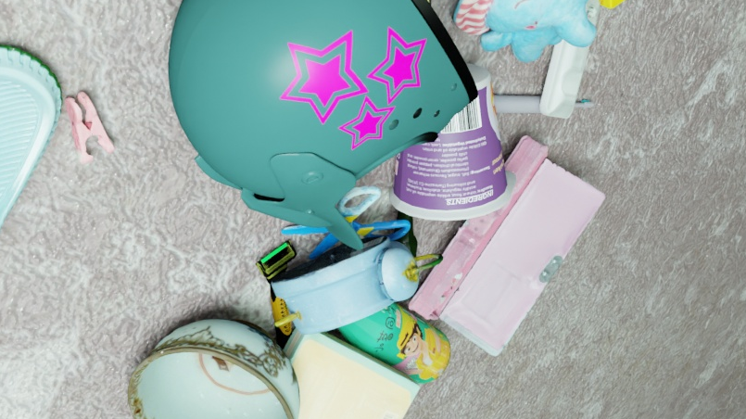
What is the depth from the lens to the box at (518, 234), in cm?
95.3
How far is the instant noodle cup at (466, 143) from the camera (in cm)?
82.2
